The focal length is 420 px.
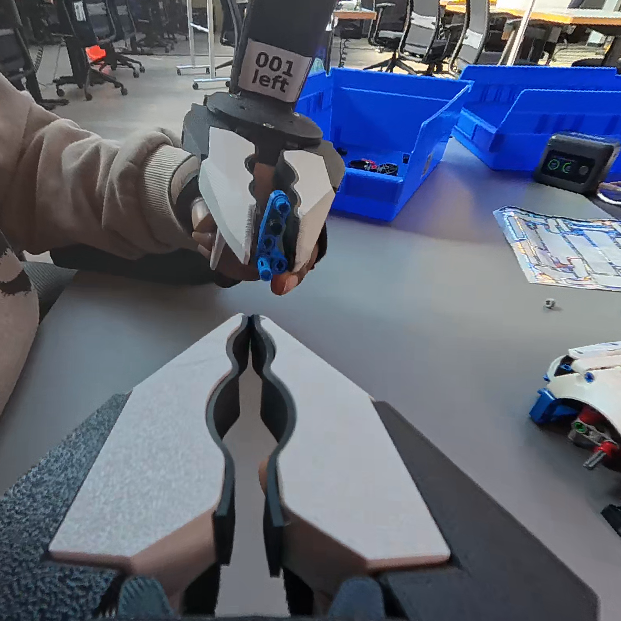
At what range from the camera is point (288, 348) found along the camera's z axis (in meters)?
0.113

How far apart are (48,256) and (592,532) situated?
456 millimetres

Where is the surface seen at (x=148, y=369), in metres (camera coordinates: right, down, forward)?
(-0.113, 0.041, 0.275)

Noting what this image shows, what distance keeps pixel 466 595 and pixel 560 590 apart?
0.53 inches

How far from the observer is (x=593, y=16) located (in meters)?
2.886

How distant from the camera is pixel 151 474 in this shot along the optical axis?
70 millimetres

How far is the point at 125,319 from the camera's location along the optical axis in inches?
12.49

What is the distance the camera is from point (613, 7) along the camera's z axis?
3570 millimetres

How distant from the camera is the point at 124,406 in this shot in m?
0.086

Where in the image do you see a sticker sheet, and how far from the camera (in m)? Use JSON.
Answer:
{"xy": [612, 251], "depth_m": 0.484}

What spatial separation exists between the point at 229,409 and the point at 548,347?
307 mm

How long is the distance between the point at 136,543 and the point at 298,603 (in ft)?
0.475

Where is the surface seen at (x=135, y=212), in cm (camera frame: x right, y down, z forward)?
(-13.9, -7.6, 32.6)

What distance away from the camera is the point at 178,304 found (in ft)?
1.121

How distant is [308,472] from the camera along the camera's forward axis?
75 millimetres
